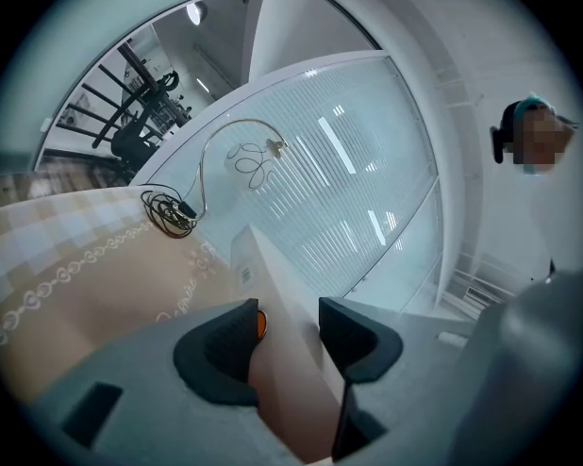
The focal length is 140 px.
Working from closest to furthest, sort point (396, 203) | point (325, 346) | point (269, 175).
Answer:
point (325, 346), point (269, 175), point (396, 203)

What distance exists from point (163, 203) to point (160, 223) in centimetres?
6.7

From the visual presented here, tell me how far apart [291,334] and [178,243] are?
1.190 feet

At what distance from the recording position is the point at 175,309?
17.8cm

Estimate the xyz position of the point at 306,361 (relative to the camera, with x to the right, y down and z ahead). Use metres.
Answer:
(0.009, 0.077, 0.069)

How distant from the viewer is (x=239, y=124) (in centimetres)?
41.5

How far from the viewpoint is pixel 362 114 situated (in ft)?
1.850

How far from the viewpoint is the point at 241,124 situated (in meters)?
0.418

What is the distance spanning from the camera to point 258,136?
1.491 feet

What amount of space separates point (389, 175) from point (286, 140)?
0.641 metres

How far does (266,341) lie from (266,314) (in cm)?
1.9

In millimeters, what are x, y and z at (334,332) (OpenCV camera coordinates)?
(25, 59, 73)

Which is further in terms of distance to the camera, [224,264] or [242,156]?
[224,264]

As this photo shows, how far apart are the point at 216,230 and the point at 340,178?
57.3cm

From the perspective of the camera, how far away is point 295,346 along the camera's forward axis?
0.250 ft

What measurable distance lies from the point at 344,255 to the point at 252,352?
73.3cm

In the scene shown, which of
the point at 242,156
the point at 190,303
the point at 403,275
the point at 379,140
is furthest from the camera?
the point at 403,275

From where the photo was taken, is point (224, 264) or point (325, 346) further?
point (224, 264)

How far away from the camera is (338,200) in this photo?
64.3 centimetres

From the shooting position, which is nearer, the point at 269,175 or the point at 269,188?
the point at 269,175

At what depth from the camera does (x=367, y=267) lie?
33.10 inches

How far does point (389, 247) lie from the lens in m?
0.872

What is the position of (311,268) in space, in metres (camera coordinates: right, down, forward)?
(0.100, 0.175, 0.691)
